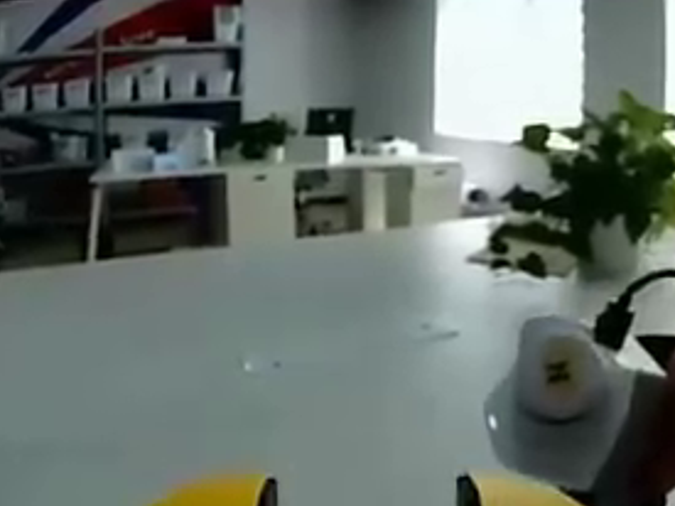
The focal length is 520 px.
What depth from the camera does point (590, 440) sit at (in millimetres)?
189

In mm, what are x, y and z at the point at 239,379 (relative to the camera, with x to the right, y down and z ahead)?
(-118, 151, 602)

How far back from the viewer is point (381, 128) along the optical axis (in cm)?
582.3

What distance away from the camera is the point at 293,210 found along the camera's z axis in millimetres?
3282

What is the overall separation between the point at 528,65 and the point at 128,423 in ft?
12.580

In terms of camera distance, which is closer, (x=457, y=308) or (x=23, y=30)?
(x=457, y=308)

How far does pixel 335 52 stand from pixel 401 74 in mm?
1265

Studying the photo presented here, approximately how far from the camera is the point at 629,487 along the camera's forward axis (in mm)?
197

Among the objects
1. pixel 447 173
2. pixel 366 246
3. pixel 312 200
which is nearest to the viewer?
pixel 366 246

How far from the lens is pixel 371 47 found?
595.6 cm

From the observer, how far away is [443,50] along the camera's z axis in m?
4.602

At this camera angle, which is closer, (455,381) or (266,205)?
(455,381)

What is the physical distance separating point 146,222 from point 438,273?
4.526 metres

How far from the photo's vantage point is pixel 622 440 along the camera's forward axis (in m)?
0.189

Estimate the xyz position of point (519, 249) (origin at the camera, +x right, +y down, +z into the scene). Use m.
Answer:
(0.340, -0.006, 0.931)

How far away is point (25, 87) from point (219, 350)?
599.6 centimetres

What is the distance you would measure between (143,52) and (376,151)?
337.6 cm

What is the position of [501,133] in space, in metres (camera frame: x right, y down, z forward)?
(1.312, -0.953, 3.932)

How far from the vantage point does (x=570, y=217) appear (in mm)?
893

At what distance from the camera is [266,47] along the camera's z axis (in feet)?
19.390

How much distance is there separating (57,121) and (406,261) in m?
5.611

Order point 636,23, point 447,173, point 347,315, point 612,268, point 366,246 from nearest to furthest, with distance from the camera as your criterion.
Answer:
point 347,315
point 612,268
point 366,246
point 636,23
point 447,173

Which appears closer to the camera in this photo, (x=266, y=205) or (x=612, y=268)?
(x=612, y=268)
